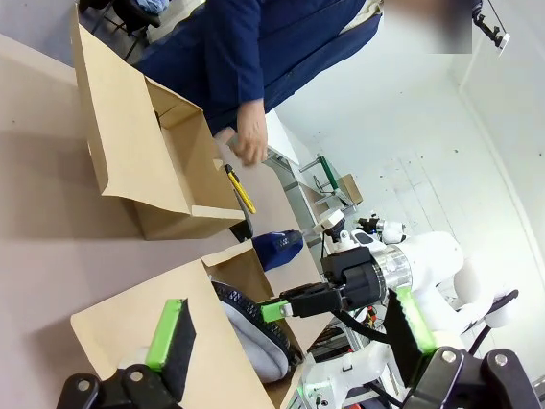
Input: i need the depth for pixel <39, 195>
Roughly is fine. Don't use digits.
Output: Thirty-two centimetres
Input: Less than 570 centimetres between the lens and pixel <484, 219>?
Output: Yep
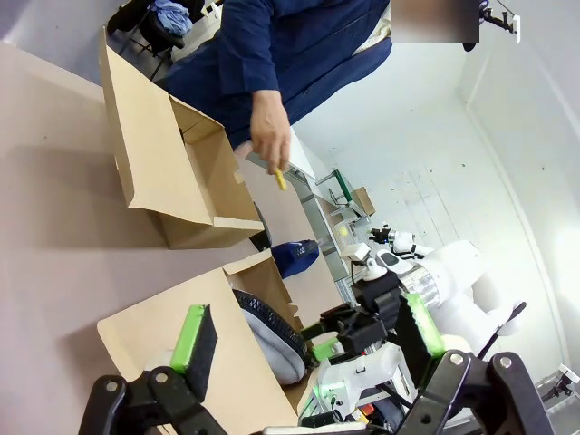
Input: i need the depth for pixel <536, 147>
Roughly is fine. Don't use digits.
Output: Two hundred thirty-nine centimetres
Input: Less than 25 centimetres between the lens and the box @ <171, 171>?
Output: Nope
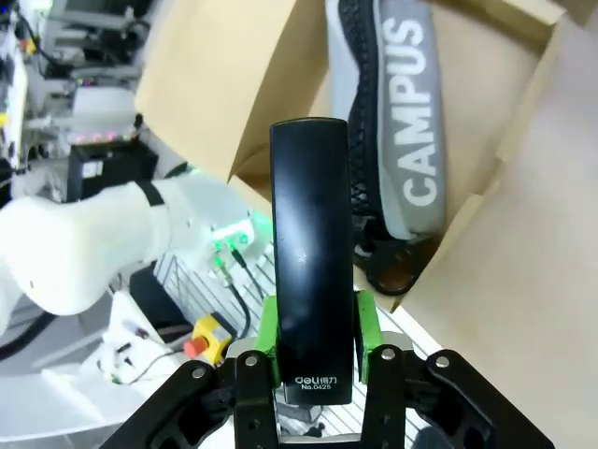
Input: i need the depth for pixel <302, 184>
Roughly is fine. Don't use digits.
Output: Eleven centimetres
Input: Less than 12 centimetres between the lens and pixel <531, 255>?
Output: Nope
